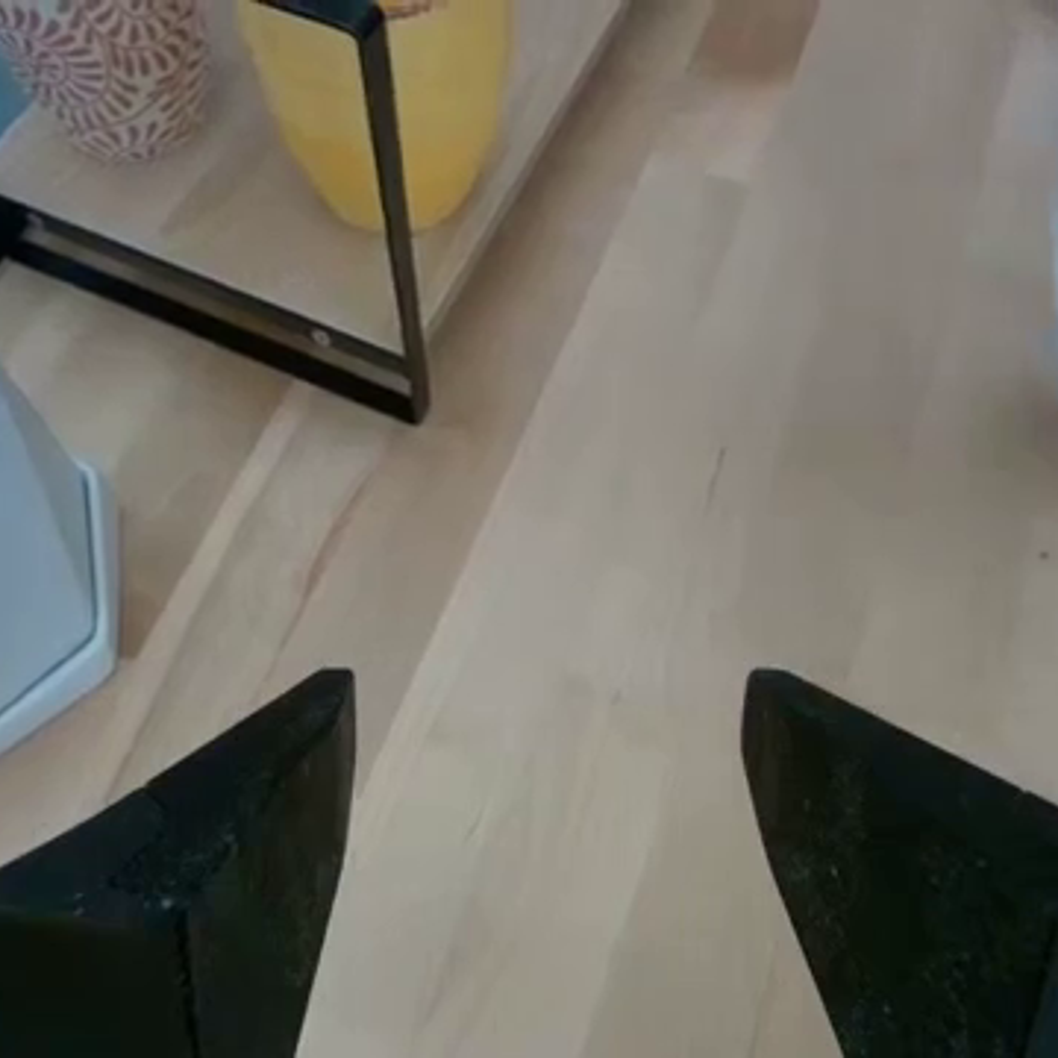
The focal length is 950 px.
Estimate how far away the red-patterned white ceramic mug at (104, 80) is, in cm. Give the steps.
Physical span ≈ 6.7 cm
Opposite edges: (19, 80), (207, 80)
Span in the image = 207 − 19 = 188 px
Depth = focal length × physical span / span in the image = 950 × 6.7 / 188 = 33.9 cm
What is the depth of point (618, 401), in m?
0.38
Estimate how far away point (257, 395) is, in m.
0.38
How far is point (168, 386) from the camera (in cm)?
38.6
